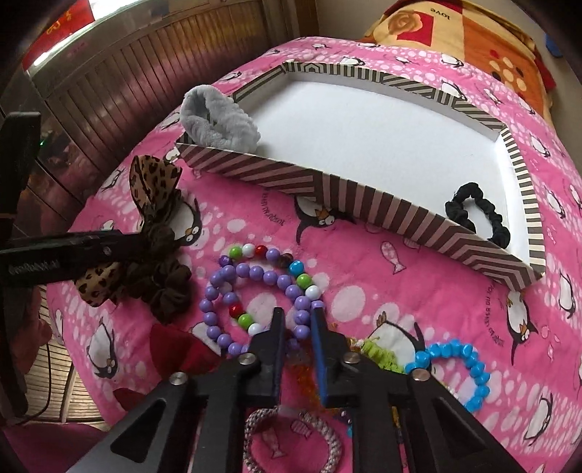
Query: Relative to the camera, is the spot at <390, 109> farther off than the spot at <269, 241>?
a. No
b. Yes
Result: b. Yes
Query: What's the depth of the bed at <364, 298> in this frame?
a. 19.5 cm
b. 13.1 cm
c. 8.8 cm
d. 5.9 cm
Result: b. 13.1 cm
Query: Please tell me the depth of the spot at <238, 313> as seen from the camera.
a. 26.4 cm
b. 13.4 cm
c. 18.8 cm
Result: b. 13.4 cm
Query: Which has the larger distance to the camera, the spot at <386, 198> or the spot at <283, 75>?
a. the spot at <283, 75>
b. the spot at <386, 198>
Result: a. the spot at <283, 75>
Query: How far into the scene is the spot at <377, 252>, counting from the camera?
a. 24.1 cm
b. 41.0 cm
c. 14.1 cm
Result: c. 14.1 cm
